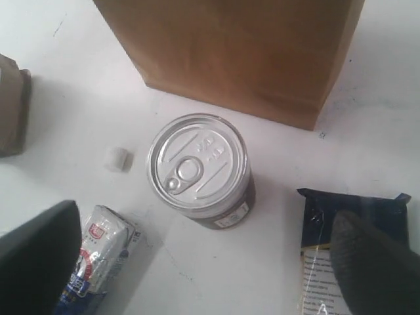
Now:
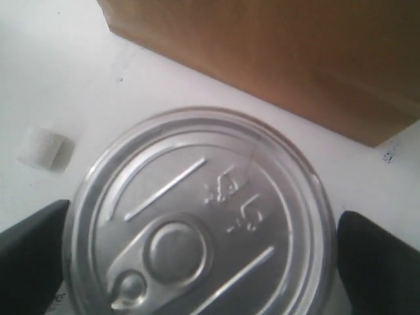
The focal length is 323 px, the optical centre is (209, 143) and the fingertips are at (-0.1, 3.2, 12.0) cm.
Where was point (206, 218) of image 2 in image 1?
[199, 156]
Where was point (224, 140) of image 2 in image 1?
[203, 125]
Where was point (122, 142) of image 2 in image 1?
[162, 132]
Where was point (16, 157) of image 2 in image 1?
[103, 165]
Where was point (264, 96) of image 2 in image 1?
[241, 109]
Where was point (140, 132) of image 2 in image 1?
[169, 127]
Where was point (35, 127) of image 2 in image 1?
[111, 146]
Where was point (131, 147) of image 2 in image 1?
[166, 134]
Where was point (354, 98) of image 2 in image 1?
[282, 102]
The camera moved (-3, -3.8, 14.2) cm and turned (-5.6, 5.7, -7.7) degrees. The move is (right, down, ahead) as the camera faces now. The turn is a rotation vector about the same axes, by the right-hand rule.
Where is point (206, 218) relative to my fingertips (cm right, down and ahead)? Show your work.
Match in image 1: (199, 156)
Lens distortion: small
With the camera's turn undone = (199, 156) rotated by (5.6, -5.7, 7.7) degrees = (167, 121)
Shift in y = 121 - 218 = -97 px
Pixels from centre = 121 - 143 = -22 px
Depth = (focal length · move down - pixels from centre · move ahead) / shift = (323 · (-3.8) - (-22) · 14.2) / (-97) = (-1227.4 - (-312.4)) / (-97) = -915 / (-97) = 9.4 cm
Right of the camera = (x - centre x) · depth / focal length = (206 - 209) · 9.4 / 323 = -0.1 cm
Down from the camera = (y - centre y) · depth / focal length = (218 - 143) · 9.4 / 323 = 2.2 cm
From the fingertips = (right, down, depth) - fingertips = (-0.1, 2.2, 9.4) - (-0.1, 3.2, 12.0) = (0.0, -1.0, -2.6) cm
Would the fingertips close on that exact spot? no
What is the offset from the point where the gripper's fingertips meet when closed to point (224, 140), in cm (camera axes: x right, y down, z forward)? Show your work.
Match in image 1: (203, 125)
Lens distortion: small
With the camera's turn undone = (203, 125) rotated by (5.6, -5.7, 7.7) degrees = (175, 90)
Shift in y = 90 - 140 = -50 px
Pixels from centre = 90 - 143 = -53 px
Depth = (focal length · move down - pixels from centre · move ahead) / shift = (323 · (-3.8) - (-53) · 14.2) / (-50) = (-1227.4 - (-752.6)) / (-50) = -474.8 / (-50) = 9.5 cm
Right of the camera = (x - centre x) · depth / focal length = (224 - 209) · 9.5 / 323 = 0.4 cm
Down from the camera = (y - centre y) · depth / focal length = (140 - 143) · 9.5 / 323 = -0.1 cm
From the fingertips = (right, down, depth) - fingertips = (0.4, -0.1, 9.5) - (-0.1, 3.2, 12.0) = (0.5, -3.3, -2.5) cm
Would the fingertips close on that exact spot? no
